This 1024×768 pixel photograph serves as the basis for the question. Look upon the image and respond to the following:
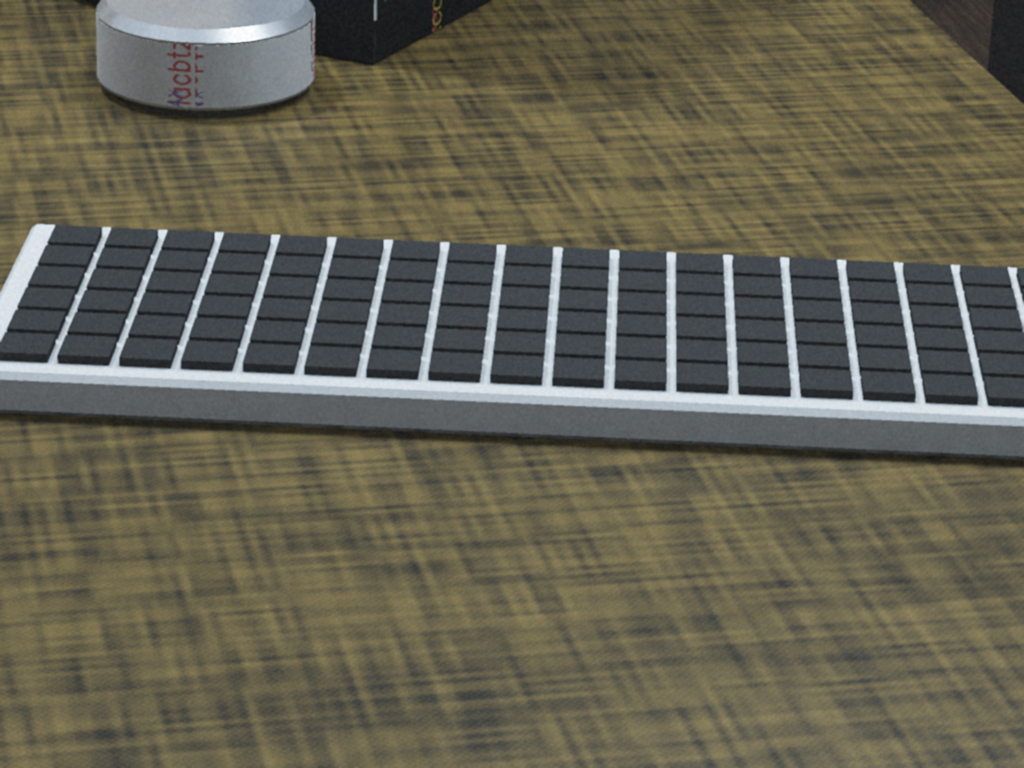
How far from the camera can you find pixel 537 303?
109.7 centimetres

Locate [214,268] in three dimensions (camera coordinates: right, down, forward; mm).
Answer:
(-97, -38, 1116)

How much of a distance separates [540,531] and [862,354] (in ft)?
0.47

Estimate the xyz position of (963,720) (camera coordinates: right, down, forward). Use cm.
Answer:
(11.7, 8.7, 88.6)

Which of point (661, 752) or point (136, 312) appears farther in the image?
point (136, 312)

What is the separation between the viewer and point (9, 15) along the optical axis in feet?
4.65

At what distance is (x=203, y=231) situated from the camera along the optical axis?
3.763 feet

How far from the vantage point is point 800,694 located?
89.6cm

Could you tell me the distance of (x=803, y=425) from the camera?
1034mm

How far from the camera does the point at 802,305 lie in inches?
43.41

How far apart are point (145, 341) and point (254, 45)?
26.7 centimetres

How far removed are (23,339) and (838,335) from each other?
25.6cm

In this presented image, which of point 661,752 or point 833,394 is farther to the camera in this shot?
point 833,394

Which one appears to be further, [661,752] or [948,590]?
[948,590]

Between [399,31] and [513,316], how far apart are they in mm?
327

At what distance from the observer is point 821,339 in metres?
1.08

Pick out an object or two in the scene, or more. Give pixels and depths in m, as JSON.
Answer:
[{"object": "can", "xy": [205, 54], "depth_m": 1.293}]

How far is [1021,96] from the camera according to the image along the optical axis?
1996 mm
